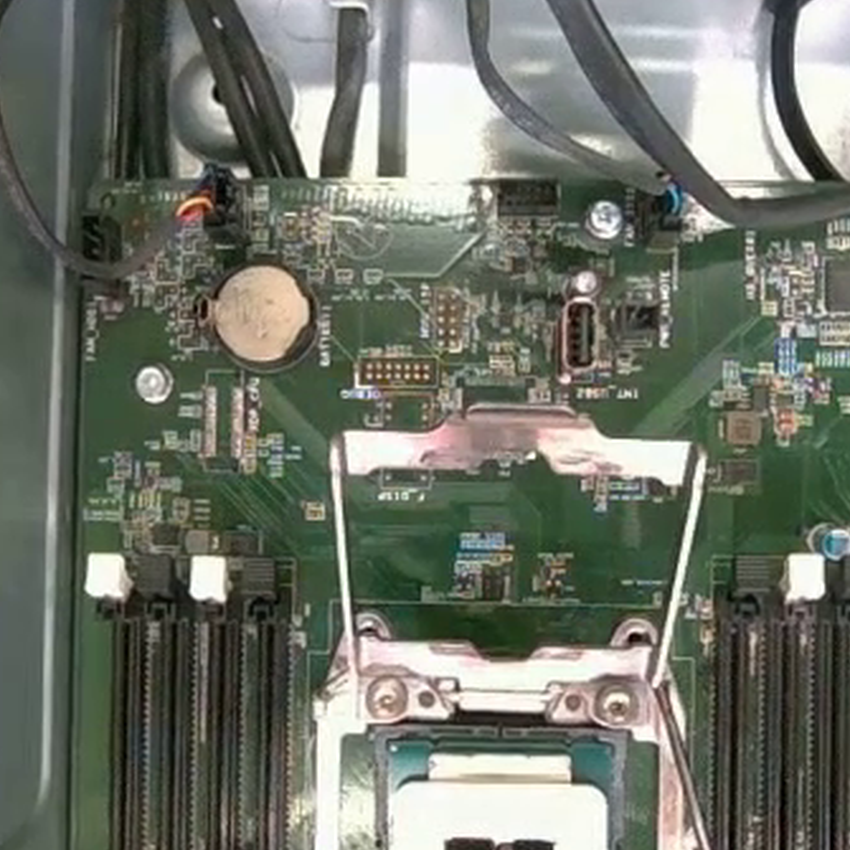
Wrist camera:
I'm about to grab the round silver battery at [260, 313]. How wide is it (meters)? About 0.021 m.
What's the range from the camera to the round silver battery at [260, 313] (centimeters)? About 20.8 cm.
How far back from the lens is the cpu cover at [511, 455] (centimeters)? About 20.6 cm.
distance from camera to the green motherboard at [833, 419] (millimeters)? About 208 mm.
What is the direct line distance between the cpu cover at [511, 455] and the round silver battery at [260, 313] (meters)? About 0.059 m.
